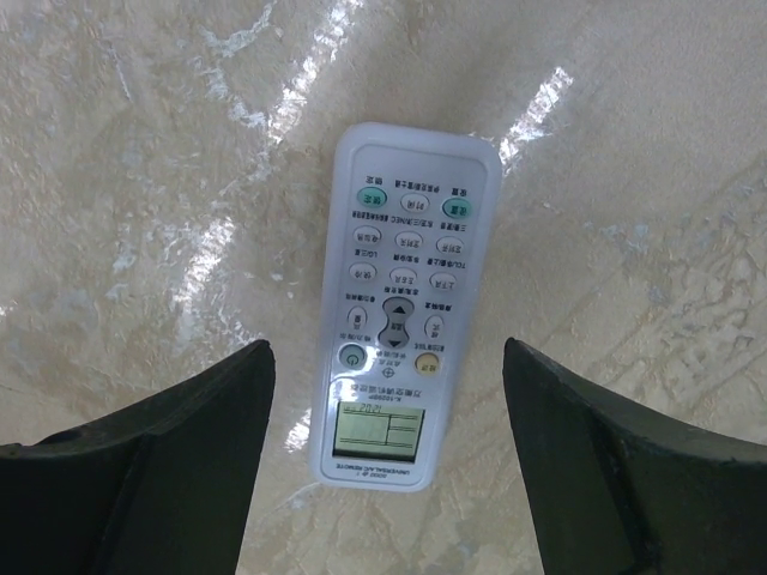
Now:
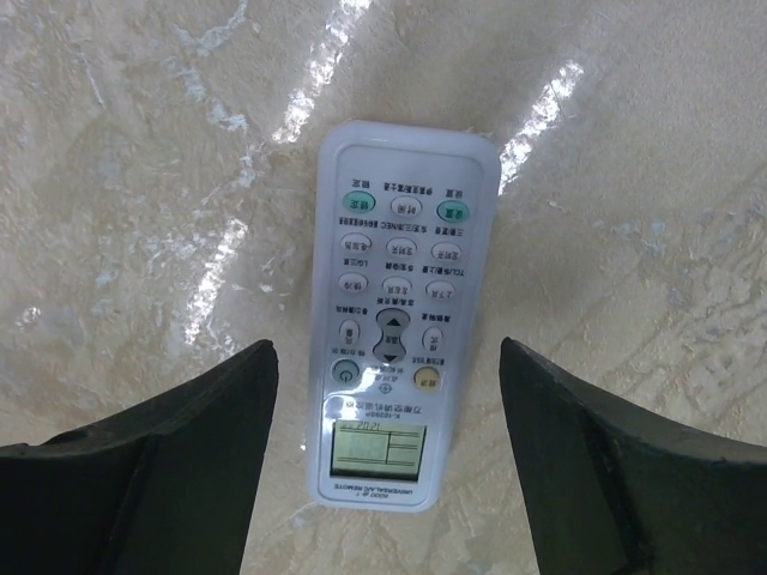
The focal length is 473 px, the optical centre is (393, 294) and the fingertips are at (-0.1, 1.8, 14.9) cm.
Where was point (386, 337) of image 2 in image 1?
[392, 324]
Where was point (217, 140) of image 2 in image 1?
[237, 136]
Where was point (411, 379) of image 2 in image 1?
[413, 364]
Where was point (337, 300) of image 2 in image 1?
[347, 287]
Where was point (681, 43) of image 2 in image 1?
[665, 63]
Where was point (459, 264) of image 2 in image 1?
[461, 257]
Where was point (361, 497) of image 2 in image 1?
[361, 477]
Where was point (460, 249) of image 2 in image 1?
[463, 243]
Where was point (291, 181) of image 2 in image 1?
[305, 176]
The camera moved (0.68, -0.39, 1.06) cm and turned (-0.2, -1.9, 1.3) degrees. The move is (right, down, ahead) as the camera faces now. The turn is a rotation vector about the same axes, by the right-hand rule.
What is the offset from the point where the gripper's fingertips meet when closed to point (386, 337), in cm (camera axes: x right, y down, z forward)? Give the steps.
Same point in image 1: (392, 324)
Lens distortion: small
With the camera's turn undone = (392, 324) rotated by (0.2, 1.9, -1.3) degrees = (408, 322)
Parallax in x = 408 - 386 = 22 px
Pixels from centre = 408 - 393 = 15 px
Depth = (focal length × move right - pixels from centre × move ahead) / parallax = (473 × 0.68 - 15 × 1.06) / 22 = (321.64 - 15.9) / 22 = 305.74 / 22 = 13.9 cm
Right of the camera = (x - centre x) × depth / focal length = (386 - 393) × 13.9 / 473 = -0.2 cm
Down from the camera = (y - centre y) × depth / focal length = (337 - 294) × 13.9 / 473 = 1.3 cm
Offset = (right, down, depth) - fingertips = (-0.2, 1.3, 13.9) - (-0.1, 1.8, 14.9) = (-0.1, -0.5, -1.0) cm
Between the fingers? maybe
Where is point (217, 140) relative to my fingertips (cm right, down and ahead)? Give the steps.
Same point in image 1: (237, 136)
Lens distortion: small
With the camera's turn undone = (237, 136) rotated by (0.2, 1.9, -1.3) degrees = (251, 139)
Parallax in x = 251 - 217 = 34 px
Pixels from centre = 251 - 393 = -142 px
Depth = (focal length × move right - pixels from centre × move ahead) / parallax = (473 × 0.68 - (-142) × 1.06) / 34 = (321.64 - (-150.52)) / 34 = 472.16 / 34 = 13.9 cm
Right of the camera = (x - centre x) × depth / focal length = (217 - 393) × 13.9 / 473 = -5.2 cm
Down from the camera = (y - centre y) × depth / focal length = (140 - 294) × 13.9 / 473 = -4.5 cm
Offset = (right, down, depth) - fingertips = (-5.2, -4.5, 13.9) - (-0.1, 1.8, 14.9) = (-5.1, -6.3, -1.0) cm
Between the fingers? no
